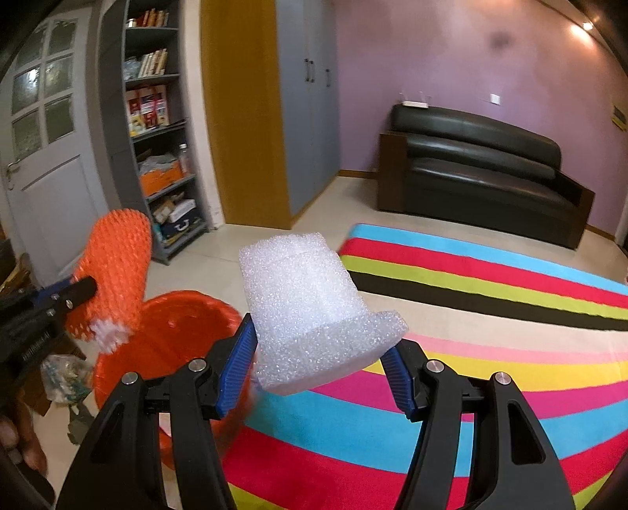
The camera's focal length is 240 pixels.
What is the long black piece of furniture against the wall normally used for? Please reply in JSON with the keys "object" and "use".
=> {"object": "sofa", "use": "sitting or lounging on"}
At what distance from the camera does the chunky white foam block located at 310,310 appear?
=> 10.0 centimetres
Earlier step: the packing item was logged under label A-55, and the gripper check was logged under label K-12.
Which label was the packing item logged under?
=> The packing item was logged under label A-55.
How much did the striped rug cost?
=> Can't tell from the photo
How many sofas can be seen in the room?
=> Just one
